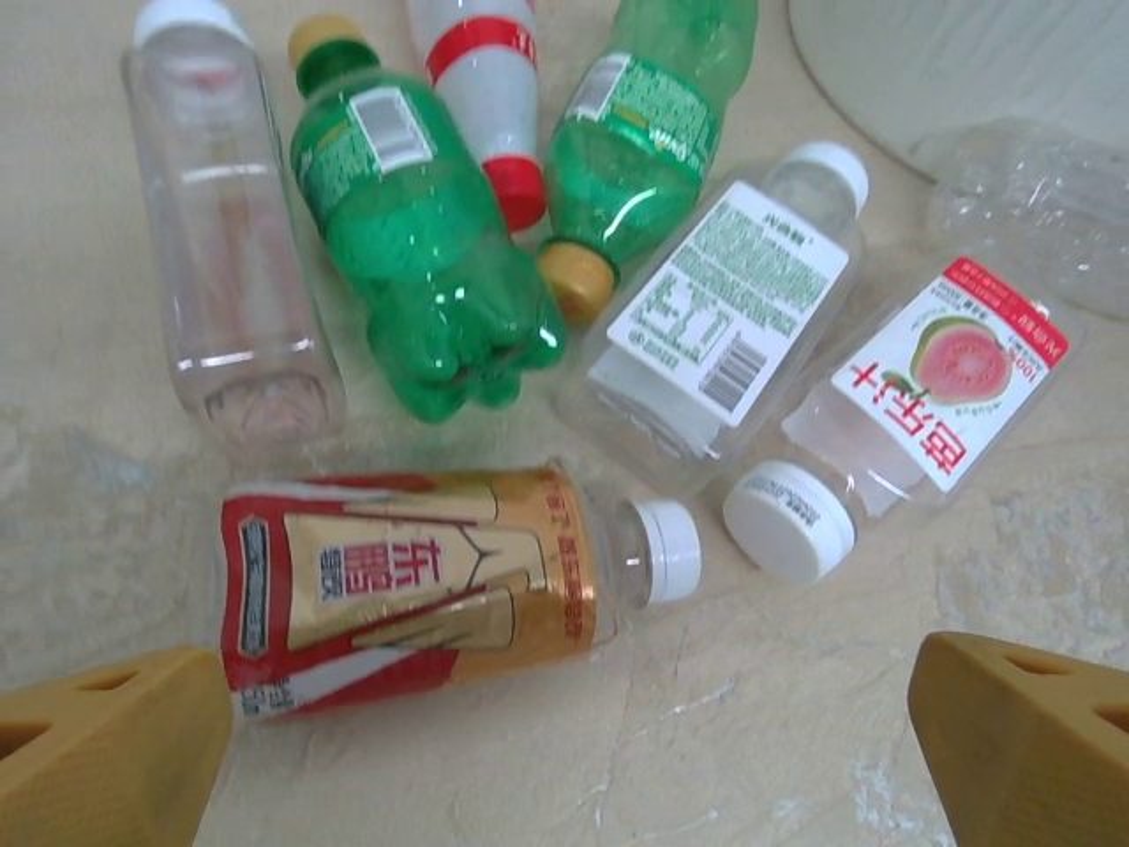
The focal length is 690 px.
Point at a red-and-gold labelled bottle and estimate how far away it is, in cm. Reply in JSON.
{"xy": [408, 592], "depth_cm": 16.1}
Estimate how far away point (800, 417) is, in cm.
23.4
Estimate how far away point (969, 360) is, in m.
0.239
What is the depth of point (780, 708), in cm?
22.5
